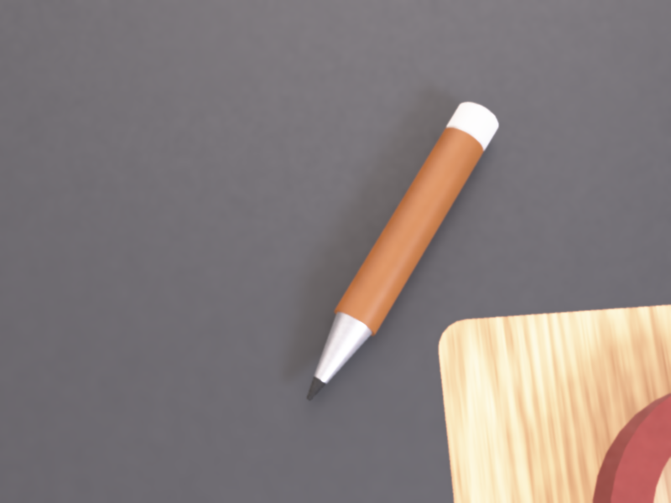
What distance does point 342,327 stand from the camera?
0.349 metres

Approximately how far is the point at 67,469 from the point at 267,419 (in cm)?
7.4

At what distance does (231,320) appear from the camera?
36.5 cm

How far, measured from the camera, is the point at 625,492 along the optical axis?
0.325m

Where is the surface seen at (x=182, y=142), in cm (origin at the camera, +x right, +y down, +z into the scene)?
(-6.1, -4.3, 38.5)

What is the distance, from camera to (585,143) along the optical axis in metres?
0.385

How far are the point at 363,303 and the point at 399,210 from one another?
3.9cm

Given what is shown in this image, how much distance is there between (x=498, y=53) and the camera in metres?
0.396

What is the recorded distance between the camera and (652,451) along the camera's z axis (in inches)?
12.93

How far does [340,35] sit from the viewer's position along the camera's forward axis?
0.398 m

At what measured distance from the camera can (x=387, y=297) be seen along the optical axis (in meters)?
0.352

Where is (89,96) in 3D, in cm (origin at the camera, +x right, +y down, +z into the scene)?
(-10.0, -6.3, 39.0)

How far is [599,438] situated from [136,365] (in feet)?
0.568

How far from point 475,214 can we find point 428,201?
2.7 centimetres

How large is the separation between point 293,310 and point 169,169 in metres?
0.075

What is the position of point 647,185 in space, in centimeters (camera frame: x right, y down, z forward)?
(12.3, -2.6, 38.1)

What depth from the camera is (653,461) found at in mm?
327

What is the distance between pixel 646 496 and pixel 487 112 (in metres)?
0.151
